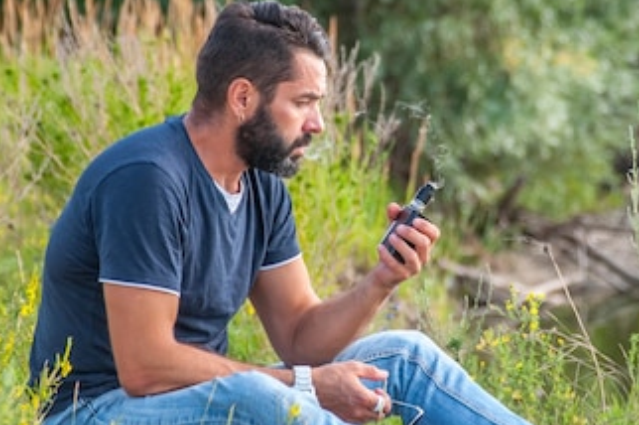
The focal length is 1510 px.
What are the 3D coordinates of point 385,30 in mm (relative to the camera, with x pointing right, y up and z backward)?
(532, 1453, -12012)

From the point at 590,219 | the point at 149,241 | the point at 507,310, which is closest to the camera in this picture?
the point at 149,241

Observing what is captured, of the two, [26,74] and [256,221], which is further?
[26,74]

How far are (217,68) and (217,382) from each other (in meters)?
0.75

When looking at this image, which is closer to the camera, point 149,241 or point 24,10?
point 149,241

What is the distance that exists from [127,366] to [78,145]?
2.91 m

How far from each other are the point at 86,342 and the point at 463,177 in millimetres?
8716

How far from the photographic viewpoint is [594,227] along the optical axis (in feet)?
37.7

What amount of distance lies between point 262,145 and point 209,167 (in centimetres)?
14

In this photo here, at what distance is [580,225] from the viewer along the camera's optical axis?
39.0 ft

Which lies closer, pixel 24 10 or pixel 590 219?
pixel 24 10

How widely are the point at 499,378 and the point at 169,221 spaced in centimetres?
150

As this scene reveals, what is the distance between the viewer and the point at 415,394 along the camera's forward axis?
3765mm

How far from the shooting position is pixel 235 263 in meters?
3.68

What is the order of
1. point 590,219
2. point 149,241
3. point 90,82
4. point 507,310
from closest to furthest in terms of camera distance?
point 149,241, point 507,310, point 90,82, point 590,219

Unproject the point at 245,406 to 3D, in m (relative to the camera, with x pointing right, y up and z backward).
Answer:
(-0.17, -0.43, -3.40)

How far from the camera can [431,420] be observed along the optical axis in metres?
3.74

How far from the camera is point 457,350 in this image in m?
4.75

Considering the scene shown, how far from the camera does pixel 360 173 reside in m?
6.43

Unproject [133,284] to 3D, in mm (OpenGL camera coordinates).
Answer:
(-407, -159, -3333)

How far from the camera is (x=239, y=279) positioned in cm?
374

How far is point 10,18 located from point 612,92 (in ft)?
24.2

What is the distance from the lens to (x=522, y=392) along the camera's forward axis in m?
4.45
